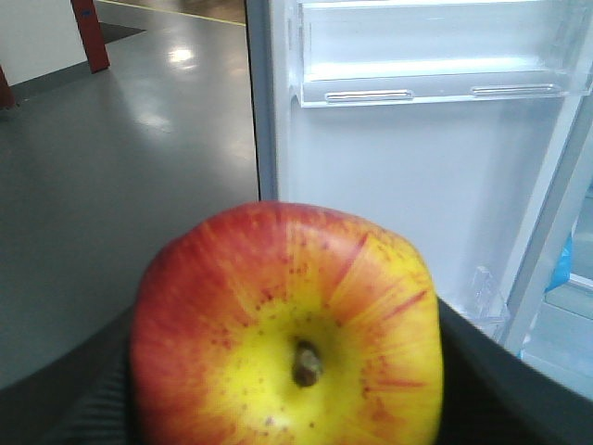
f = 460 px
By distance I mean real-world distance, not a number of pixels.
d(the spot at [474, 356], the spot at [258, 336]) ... 4 centimetres
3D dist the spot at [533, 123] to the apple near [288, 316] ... 52 centimetres
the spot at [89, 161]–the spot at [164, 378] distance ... 267 centimetres
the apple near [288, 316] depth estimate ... 9 centimetres
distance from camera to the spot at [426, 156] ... 55 centimetres
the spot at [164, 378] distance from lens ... 8 centimetres
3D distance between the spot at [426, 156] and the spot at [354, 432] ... 50 centimetres
